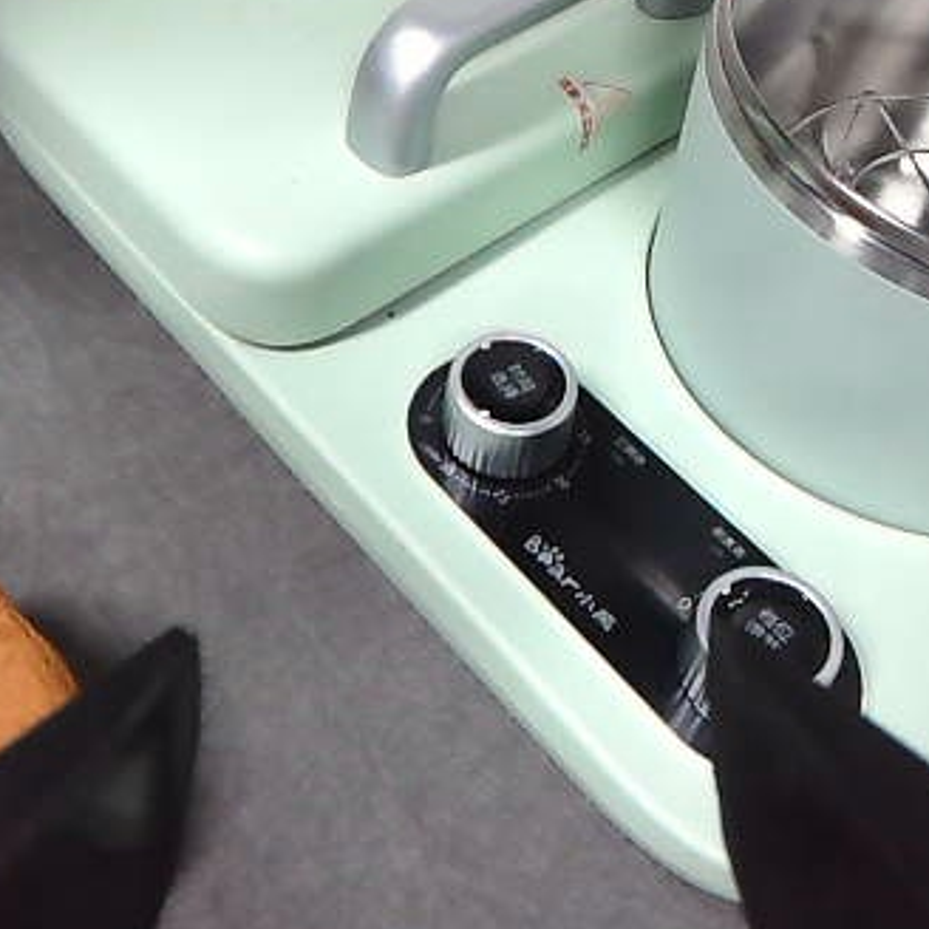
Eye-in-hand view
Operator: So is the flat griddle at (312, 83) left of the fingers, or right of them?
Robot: left
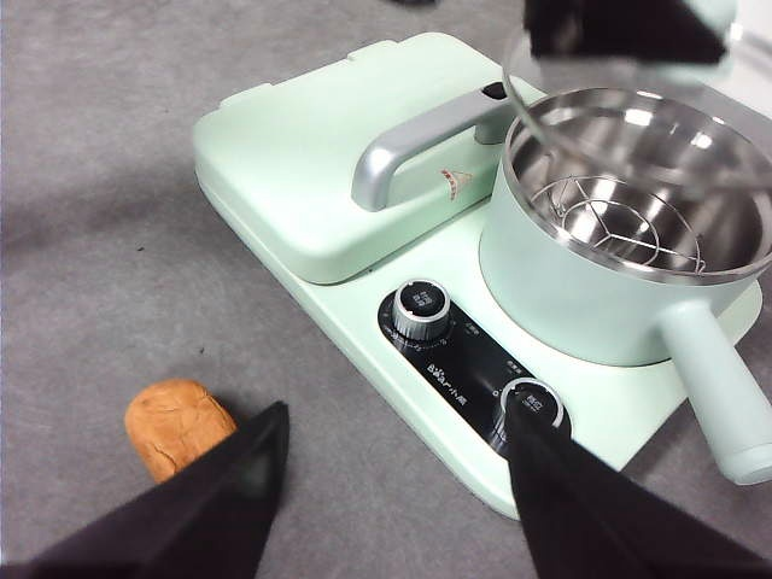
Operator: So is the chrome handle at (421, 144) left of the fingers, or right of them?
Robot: right
